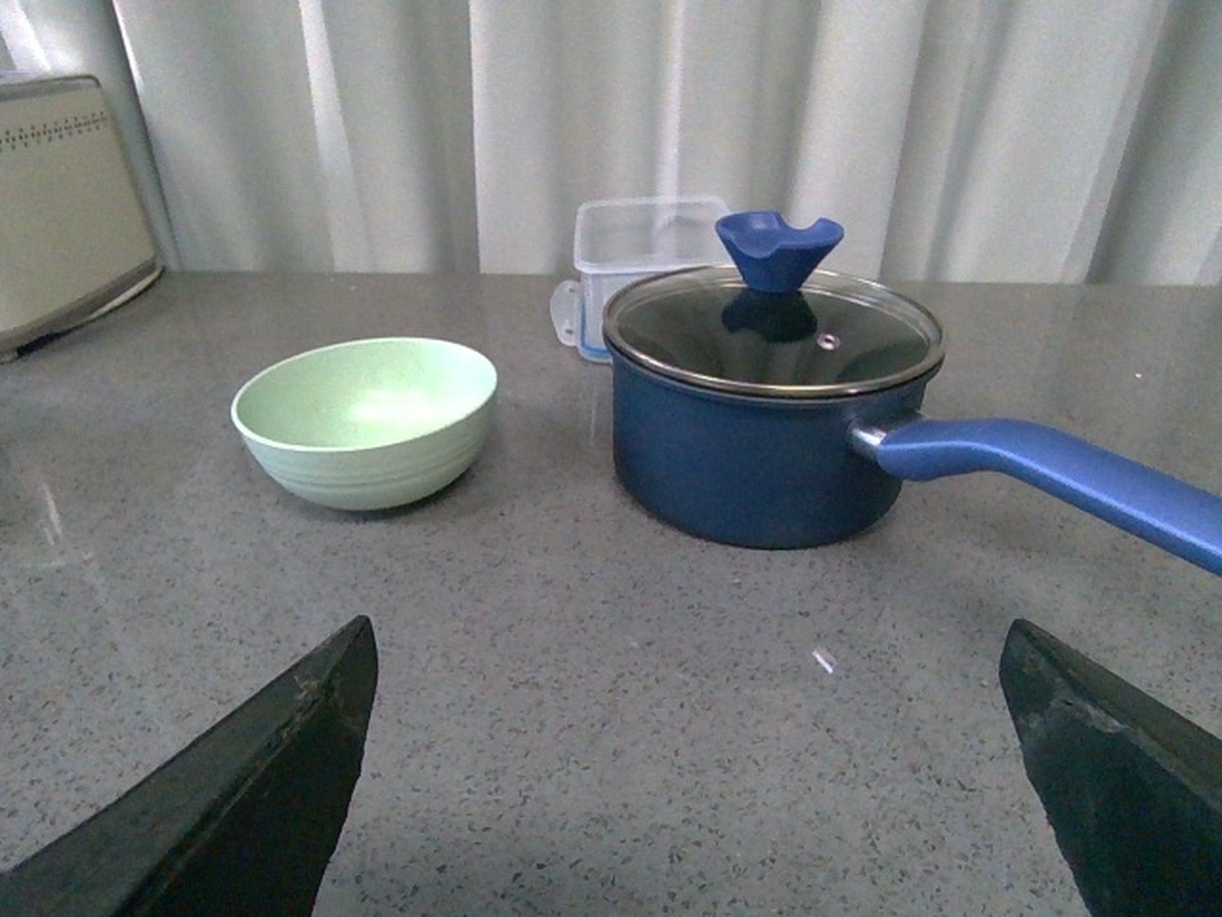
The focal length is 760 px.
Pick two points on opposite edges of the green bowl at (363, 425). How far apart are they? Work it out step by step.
Actual size ≈ 12.3 cm
Edge pixels: (235, 424), (489, 424)
Apparent size = 489 − 235 = 254 px
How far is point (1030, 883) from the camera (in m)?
0.23
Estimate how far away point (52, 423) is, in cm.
49.0
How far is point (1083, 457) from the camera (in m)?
0.26
